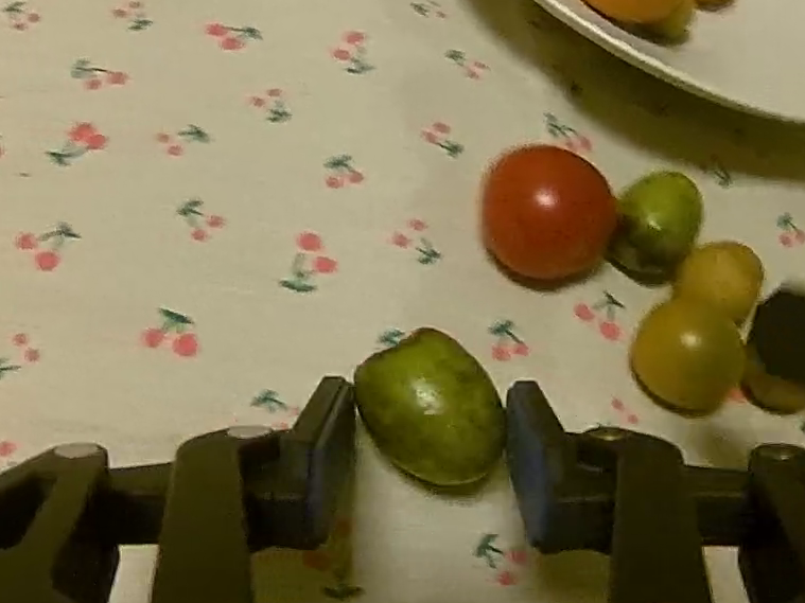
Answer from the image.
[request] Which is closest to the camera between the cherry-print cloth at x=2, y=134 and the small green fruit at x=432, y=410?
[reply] the small green fruit
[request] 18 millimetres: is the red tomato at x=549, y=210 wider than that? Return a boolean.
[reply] True
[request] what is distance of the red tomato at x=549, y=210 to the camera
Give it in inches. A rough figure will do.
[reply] The camera is 8 inches from the red tomato at x=549, y=210.
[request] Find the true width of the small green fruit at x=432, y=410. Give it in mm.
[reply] Best guess: 26 millimetres.
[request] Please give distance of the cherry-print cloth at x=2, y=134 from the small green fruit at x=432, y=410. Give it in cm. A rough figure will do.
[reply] Close to 15 centimetres.
